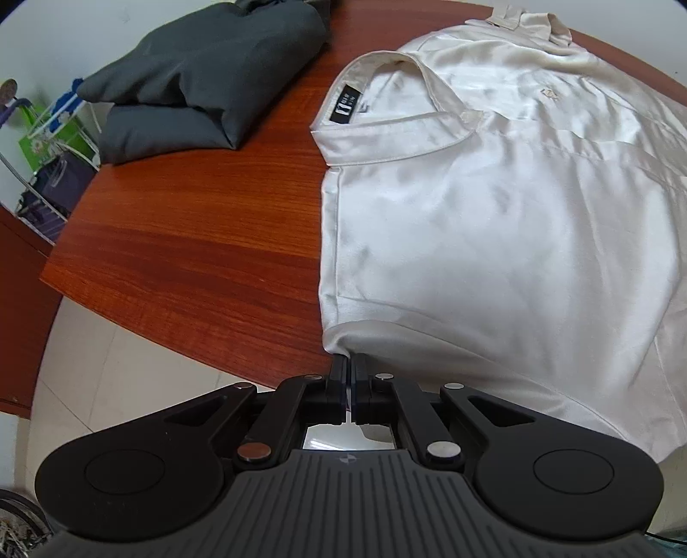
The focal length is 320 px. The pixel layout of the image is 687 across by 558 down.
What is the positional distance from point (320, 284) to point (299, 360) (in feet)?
0.155

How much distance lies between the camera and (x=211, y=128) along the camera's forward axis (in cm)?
24.6

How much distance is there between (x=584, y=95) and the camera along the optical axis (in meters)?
0.253

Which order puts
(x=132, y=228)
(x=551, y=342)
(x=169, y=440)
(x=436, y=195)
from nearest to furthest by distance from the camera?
(x=169, y=440), (x=551, y=342), (x=436, y=195), (x=132, y=228)

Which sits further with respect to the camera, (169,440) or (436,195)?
(436,195)

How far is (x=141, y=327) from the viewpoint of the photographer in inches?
8.12

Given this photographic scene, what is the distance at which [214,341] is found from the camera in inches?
7.66

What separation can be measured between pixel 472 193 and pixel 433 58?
0.207 m

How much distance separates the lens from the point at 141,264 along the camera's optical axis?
232mm

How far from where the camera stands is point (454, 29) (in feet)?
1.025

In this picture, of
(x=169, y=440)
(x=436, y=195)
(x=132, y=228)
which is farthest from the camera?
(x=132, y=228)

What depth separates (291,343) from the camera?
0.187 metres

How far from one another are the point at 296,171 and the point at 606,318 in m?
0.251

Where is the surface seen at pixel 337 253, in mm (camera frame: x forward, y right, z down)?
(203, -8, -21)

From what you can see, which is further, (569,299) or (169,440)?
(569,299)

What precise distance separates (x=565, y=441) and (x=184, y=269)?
9.70 inches

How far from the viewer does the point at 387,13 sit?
1.256 ft

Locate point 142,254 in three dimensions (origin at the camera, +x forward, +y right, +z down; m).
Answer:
(0.236, -0.180, -0.027)

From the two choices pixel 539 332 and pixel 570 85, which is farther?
pixel 570 85

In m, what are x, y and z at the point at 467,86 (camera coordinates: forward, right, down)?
(0.266, 0.119, -0.204)

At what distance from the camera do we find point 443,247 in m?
0.195

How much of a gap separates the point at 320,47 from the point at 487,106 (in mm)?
243

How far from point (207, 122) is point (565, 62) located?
1.414 feet
